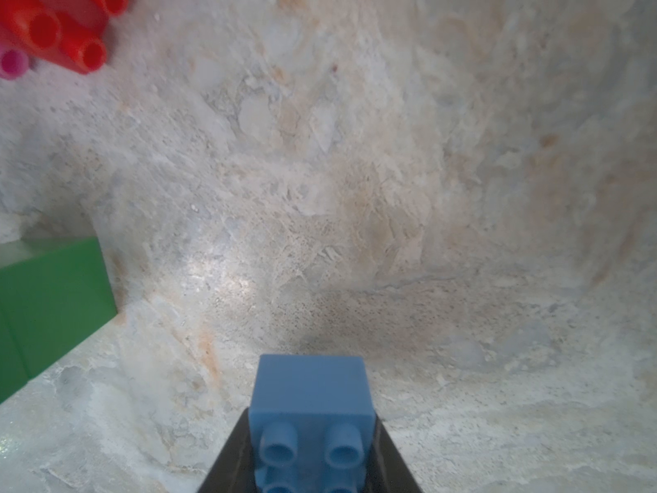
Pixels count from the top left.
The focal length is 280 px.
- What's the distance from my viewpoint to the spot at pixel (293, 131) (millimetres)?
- 96 mm
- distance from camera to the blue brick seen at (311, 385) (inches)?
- 3.1 in
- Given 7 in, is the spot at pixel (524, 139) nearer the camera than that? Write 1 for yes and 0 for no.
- 1
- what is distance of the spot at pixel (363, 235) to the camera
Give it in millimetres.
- 106 mm
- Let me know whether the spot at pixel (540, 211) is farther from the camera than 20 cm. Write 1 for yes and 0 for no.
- 0
